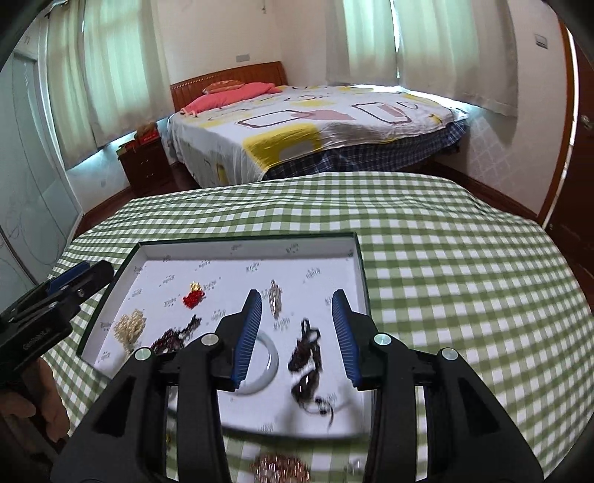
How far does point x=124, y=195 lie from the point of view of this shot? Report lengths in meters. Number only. 1.98
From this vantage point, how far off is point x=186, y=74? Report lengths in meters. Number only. 1.77
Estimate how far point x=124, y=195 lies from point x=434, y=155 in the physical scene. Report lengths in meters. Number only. 2.83
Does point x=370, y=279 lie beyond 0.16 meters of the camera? yes
